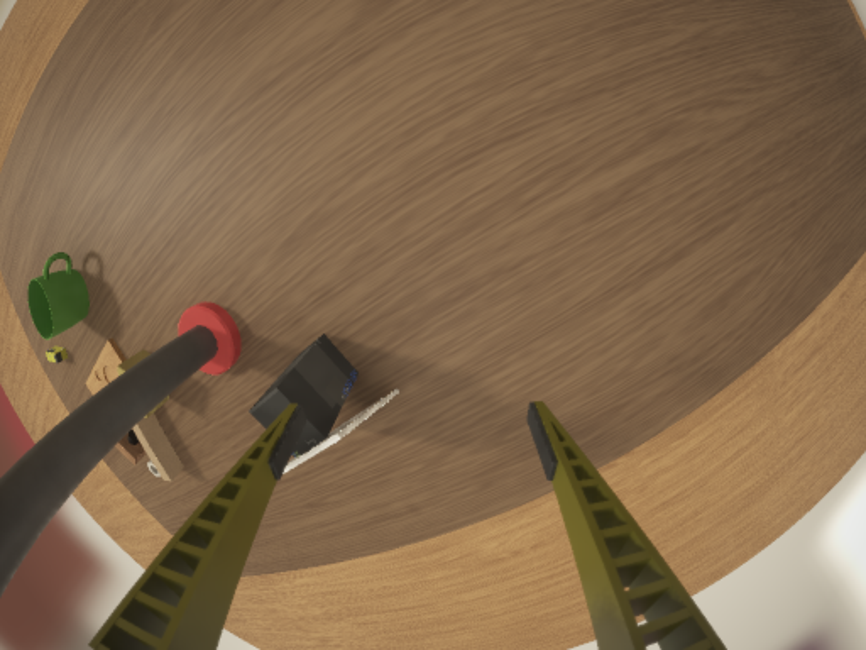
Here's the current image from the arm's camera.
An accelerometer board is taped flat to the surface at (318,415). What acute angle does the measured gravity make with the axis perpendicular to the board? 89 deg
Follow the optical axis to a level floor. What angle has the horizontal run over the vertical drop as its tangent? 20 deg
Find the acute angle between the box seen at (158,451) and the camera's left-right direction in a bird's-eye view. 78 deg
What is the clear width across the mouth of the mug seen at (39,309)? 10 cm
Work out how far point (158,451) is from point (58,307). 28 cm
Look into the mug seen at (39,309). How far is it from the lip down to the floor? 8 cm
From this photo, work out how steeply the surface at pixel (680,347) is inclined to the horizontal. 0 deg
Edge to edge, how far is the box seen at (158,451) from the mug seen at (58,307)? 15 cm
